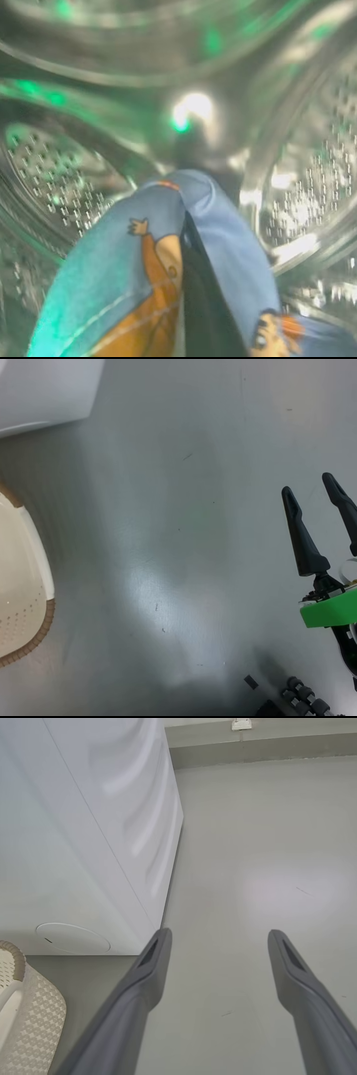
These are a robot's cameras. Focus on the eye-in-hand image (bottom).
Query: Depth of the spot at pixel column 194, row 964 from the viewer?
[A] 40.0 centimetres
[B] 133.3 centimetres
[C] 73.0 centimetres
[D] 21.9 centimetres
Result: [A]
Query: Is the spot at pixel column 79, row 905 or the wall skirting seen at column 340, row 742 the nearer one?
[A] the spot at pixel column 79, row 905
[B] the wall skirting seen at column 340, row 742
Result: [A]
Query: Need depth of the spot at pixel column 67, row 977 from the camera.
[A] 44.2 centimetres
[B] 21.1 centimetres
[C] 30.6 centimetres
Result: [A]
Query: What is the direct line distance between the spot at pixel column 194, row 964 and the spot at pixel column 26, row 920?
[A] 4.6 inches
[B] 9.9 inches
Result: [B]
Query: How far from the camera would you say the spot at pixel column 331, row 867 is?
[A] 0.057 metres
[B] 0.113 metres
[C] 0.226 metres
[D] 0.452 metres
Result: [D]
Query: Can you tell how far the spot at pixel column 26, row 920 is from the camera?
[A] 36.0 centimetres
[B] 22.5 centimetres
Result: [A]
